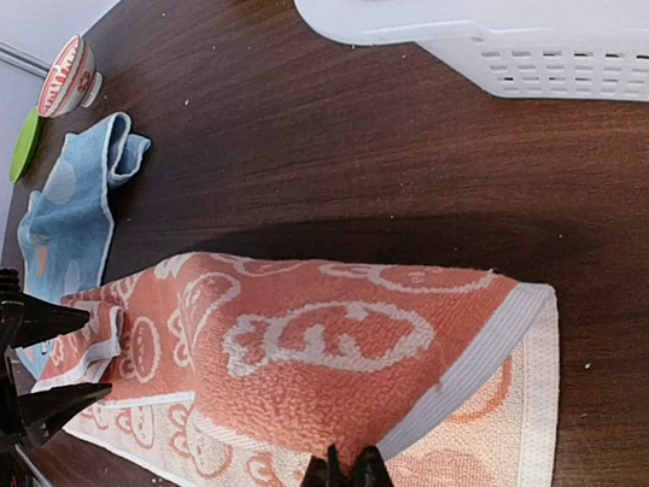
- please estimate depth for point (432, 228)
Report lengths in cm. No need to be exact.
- 18 centimetres
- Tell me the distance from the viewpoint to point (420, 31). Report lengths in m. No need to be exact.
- 0.09 metres
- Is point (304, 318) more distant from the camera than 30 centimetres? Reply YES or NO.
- NO
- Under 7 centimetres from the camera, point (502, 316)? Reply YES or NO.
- NO
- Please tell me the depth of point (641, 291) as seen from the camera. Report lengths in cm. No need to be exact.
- 13 centimetres
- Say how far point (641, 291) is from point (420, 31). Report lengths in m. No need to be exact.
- 0.13 metres
